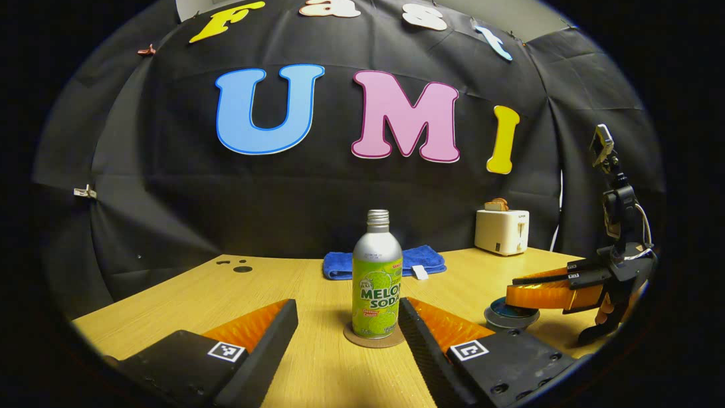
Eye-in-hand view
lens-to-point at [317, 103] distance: 52 cm
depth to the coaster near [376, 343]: 22 cm
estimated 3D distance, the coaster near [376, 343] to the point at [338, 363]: 6 cm
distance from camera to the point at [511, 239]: 56 cm
